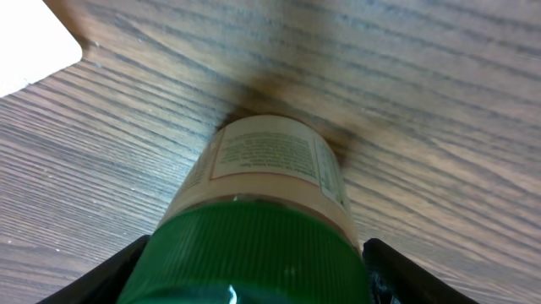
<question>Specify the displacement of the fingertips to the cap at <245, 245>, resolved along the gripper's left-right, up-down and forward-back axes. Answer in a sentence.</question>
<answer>To touch the cap at <245, 245>, the robot must shift its gripper 4 millimeters to the left, 29 millimeters up and 27 millimeters back.</answer>
